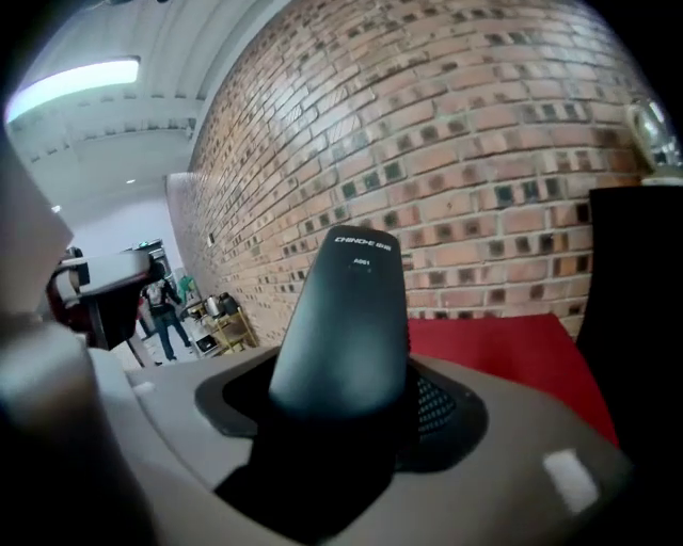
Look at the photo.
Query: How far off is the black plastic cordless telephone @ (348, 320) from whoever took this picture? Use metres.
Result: Around 0.094 m
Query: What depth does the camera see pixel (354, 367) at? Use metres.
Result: Around 0.081 m
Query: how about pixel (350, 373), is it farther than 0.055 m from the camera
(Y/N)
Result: Y
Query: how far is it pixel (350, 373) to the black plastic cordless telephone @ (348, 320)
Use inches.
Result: Around 1.2 in
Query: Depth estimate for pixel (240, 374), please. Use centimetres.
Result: Around 6.4 cm
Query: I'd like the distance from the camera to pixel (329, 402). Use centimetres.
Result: Around 7.0 cm
